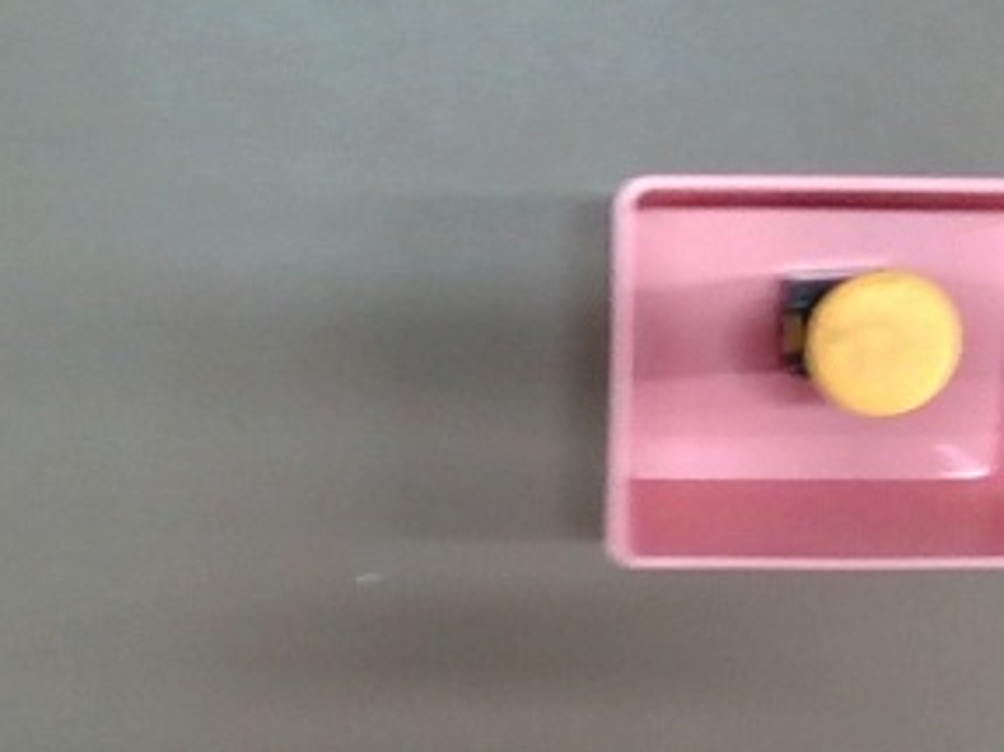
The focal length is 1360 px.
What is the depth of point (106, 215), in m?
0.422
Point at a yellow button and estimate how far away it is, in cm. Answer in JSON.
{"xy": [879, 330], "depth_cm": 35.7}
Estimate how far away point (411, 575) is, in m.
0.460
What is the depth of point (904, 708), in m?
0.479
